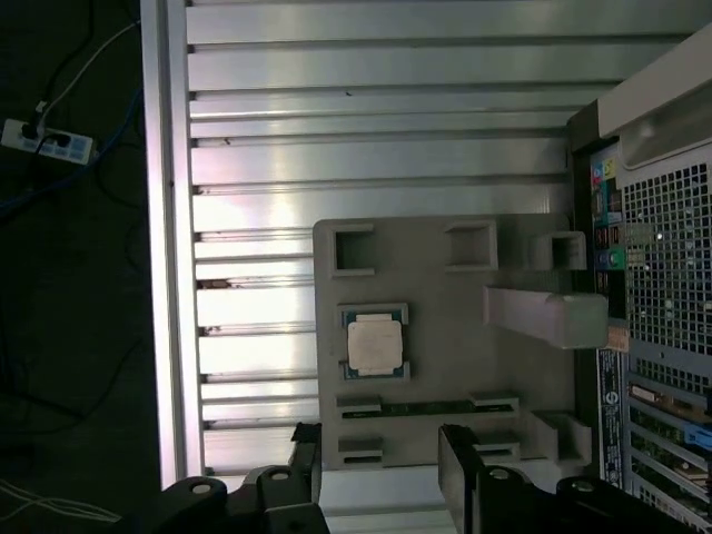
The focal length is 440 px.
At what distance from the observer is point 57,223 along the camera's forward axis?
3.820 feet

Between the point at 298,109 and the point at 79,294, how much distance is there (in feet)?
3.547

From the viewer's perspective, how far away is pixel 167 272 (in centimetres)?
36.5

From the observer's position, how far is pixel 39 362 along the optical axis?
1.175 m

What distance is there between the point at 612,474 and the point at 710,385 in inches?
6.01

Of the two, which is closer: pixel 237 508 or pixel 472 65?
pixel 237 508

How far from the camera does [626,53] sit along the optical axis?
1.227ft

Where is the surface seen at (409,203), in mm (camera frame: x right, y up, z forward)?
(46, 59, 372)

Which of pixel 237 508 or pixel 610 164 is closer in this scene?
pixel 237 508

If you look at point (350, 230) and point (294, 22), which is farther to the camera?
point (294, 22)

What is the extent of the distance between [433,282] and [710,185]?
0.191 m

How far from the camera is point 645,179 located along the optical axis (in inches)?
11.58

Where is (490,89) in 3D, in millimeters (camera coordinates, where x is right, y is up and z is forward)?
(115, 156, 374)

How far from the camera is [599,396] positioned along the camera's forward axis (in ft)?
1.184

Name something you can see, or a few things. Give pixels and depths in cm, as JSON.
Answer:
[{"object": "cpu", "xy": [374, 342], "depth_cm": 35.1}]

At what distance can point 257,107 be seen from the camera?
36.8 cm

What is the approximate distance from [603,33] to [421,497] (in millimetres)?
428

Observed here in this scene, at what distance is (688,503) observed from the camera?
0.969ft
